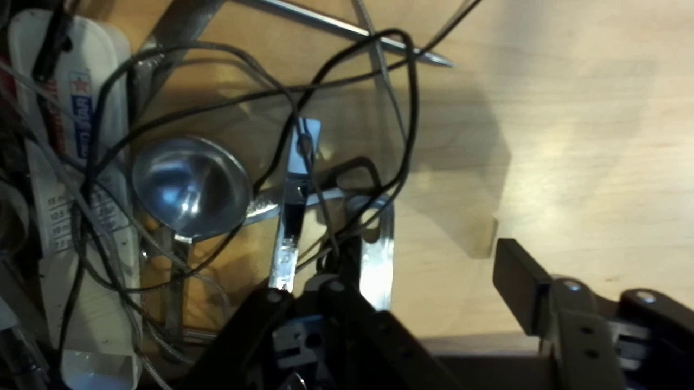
The camera's distance to the spot at pixel [271, 128] comes out to 15.4 centimetres.
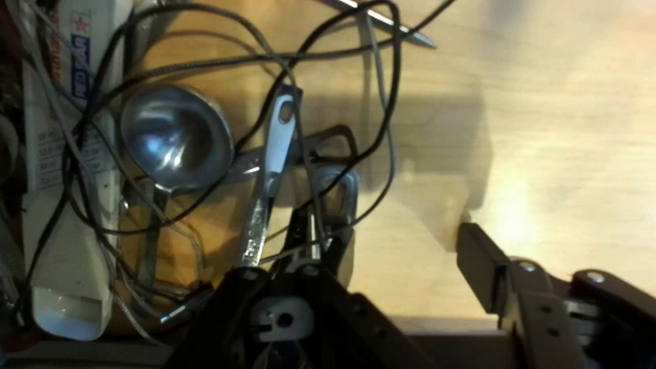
The camera's distance to the spot at pixel [305, 27] comes out to 14.7 centimetres.
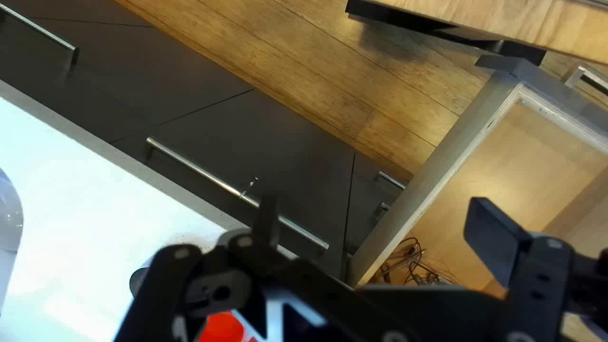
The camera's distance to the spot at pixel [413, 108] comes out to 131.6 centimetres.
